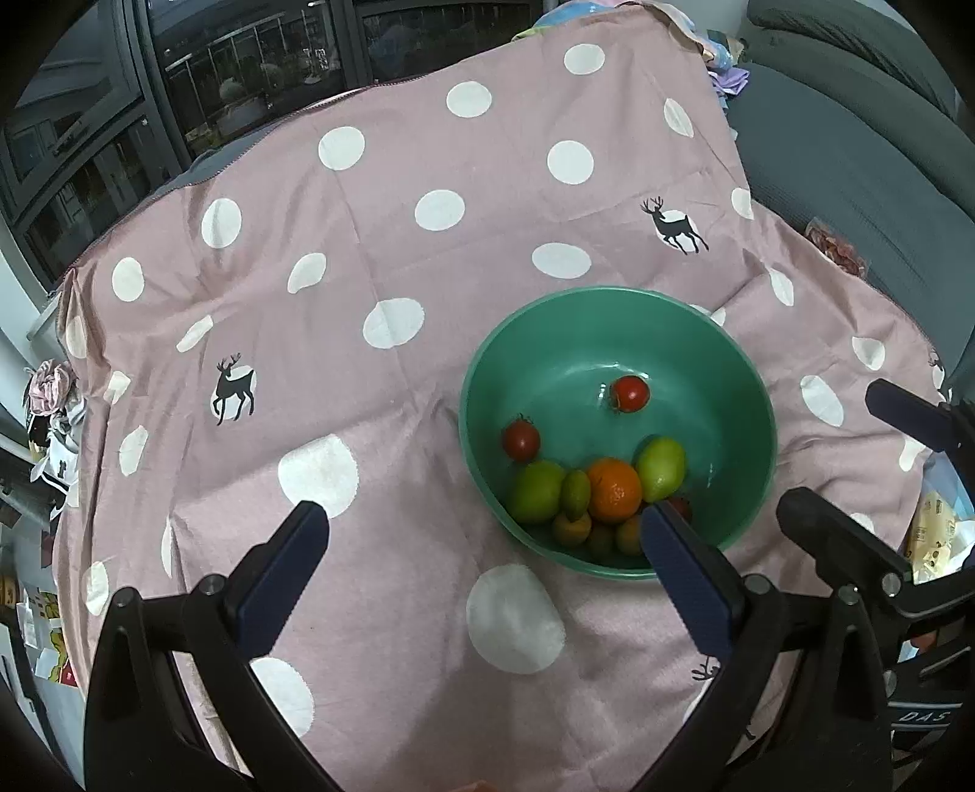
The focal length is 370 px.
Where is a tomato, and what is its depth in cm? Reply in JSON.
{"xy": [519, 441], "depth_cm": 26.5}
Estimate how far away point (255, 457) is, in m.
0.292
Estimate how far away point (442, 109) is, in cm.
42.3
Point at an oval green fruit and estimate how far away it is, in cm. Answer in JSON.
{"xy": [662, 463], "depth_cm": 23.1}
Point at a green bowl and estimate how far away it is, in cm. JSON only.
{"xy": [549, 364], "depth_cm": 29.7}
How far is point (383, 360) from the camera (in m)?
0.347
